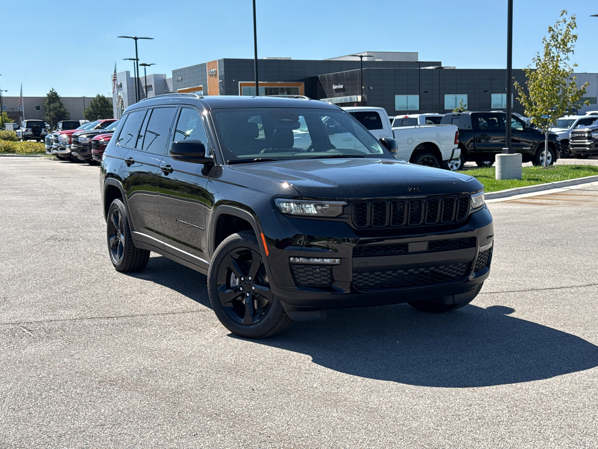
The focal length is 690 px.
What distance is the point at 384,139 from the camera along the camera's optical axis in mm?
6797

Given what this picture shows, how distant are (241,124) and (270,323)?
6.22 ft

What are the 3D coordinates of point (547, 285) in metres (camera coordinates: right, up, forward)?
(2.47, -0.61, 6.85)

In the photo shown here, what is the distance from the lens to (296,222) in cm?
462

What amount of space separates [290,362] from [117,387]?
3.76 feet

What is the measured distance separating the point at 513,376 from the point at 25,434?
2.88 metres

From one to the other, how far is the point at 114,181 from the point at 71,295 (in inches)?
59.0

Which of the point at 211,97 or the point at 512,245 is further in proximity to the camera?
the point at 512,245

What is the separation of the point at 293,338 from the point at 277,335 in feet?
0.41

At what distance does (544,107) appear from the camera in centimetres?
2017

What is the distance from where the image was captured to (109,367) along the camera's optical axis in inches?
181

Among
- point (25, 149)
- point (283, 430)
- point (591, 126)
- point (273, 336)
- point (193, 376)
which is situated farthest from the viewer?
point (25, 149)

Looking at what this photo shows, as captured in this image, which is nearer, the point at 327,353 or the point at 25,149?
the point at 327,353

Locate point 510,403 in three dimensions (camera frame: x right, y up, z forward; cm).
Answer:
(120, -102, 391)

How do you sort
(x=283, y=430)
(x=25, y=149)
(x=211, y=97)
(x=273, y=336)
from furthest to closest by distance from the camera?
(x=25, y=149) → (x=211, y=97) → (x=273, y=336) → (x=283, y=430)

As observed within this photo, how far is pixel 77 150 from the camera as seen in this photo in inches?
1184

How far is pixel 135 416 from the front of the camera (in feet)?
12.4

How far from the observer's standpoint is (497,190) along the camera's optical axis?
15898mm

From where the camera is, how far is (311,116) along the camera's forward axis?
643cm

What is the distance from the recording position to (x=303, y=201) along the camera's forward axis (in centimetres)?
463

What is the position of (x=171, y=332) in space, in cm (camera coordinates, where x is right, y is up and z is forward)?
(-99, -85, 538)

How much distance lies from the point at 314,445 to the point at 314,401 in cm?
58

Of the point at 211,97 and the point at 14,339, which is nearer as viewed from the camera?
the point at 14,339
